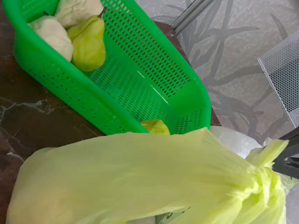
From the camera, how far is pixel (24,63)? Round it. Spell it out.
fifteen inches
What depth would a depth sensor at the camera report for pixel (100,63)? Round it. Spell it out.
eighteen inches
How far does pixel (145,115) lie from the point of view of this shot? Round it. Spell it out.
twenty-one inches
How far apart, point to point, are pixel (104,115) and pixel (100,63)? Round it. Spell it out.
five inches
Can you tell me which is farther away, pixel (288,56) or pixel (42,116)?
pixel (288,56)
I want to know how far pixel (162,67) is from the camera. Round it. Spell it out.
twenty-two inches
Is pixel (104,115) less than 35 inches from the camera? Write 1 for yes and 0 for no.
1
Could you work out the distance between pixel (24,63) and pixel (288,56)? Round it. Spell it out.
twenty-three inches
